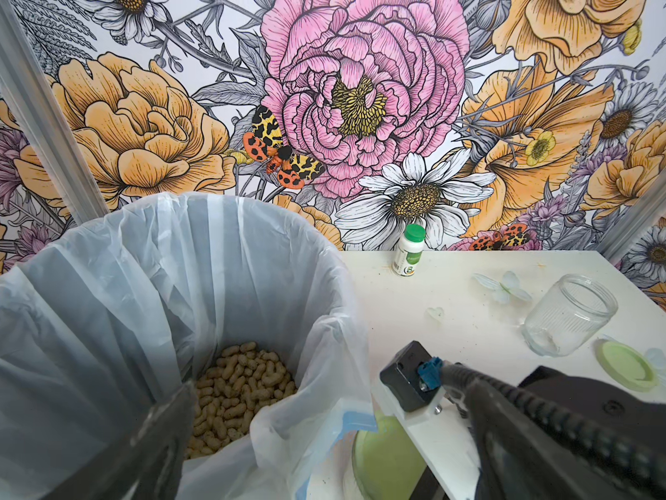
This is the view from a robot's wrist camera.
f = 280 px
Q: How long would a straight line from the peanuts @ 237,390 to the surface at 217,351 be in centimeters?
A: 5.7 cm.
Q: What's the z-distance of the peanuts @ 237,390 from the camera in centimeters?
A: 38.2 cm.
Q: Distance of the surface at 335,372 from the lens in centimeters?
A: 17.2 cm.
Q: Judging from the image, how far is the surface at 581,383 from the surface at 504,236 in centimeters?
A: 64.9 cm.
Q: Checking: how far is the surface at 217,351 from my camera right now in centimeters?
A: 39.7 cm.
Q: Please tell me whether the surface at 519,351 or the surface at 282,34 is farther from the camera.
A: The surface at 519,351.
